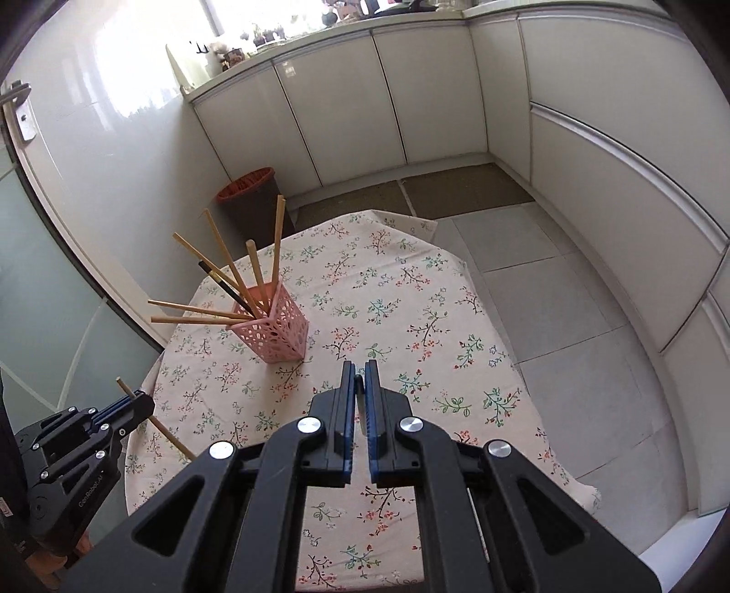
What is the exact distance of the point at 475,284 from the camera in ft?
2.423

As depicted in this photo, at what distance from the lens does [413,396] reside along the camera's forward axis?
12.69 inches

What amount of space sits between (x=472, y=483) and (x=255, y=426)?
360mm

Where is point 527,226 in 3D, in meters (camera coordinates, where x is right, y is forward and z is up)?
(0.583, 0.830, 0.262)

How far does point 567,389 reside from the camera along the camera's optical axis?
1.554 feet

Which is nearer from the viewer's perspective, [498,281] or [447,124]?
[498,281]

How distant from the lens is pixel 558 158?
1.979 ft

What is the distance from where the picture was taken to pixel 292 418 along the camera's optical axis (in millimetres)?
344

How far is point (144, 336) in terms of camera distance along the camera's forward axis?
48.6 cm

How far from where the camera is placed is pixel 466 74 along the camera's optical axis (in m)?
0.825

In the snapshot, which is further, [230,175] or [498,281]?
[230,175]

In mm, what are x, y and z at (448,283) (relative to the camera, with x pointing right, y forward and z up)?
(137, 423, 29)

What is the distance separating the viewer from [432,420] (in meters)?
0.295

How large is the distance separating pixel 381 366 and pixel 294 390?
0.127m

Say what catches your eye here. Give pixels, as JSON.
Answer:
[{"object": "glass door", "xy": [41, 292]}, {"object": "dark chopstick", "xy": [359, 397]}]

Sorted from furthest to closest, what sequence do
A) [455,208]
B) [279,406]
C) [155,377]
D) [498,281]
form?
[455,208] > [498,281] > [155,377] > [279,406]

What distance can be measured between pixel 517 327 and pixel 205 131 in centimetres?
140.2

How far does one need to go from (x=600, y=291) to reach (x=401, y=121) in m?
0.993
